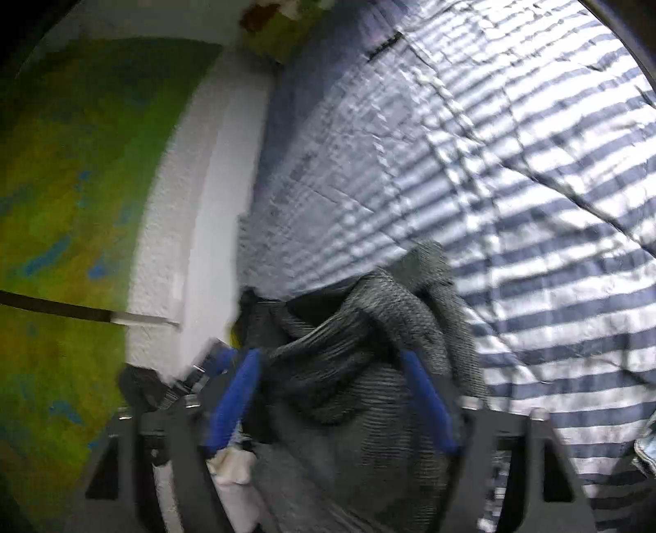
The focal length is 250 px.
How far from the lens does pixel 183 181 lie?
26.90 inches

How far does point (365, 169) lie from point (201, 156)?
717mm

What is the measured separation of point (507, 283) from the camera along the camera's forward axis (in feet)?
0.427

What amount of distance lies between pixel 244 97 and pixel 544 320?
1175 mm

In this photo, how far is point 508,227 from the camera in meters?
0.130

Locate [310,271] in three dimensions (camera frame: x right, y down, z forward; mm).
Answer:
(-26, -10, 375)

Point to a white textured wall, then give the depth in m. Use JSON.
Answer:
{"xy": [184, 205], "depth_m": 0.687}

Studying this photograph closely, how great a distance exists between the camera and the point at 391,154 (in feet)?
0.777

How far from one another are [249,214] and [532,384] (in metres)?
0.869

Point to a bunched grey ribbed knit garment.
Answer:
(361, 369)

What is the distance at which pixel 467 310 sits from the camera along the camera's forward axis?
0.155 meters

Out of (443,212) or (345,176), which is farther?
(345,176)

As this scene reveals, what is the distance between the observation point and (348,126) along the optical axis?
1.040 ft

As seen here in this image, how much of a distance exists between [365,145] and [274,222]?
0.334m

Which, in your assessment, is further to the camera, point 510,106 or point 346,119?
point 346,119

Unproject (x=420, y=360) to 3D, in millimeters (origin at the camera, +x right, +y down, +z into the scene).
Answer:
(36, 32, 91)

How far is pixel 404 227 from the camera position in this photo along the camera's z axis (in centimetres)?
21.8

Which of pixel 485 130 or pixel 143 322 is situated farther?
pixel 143 322

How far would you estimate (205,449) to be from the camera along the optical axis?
50 mm
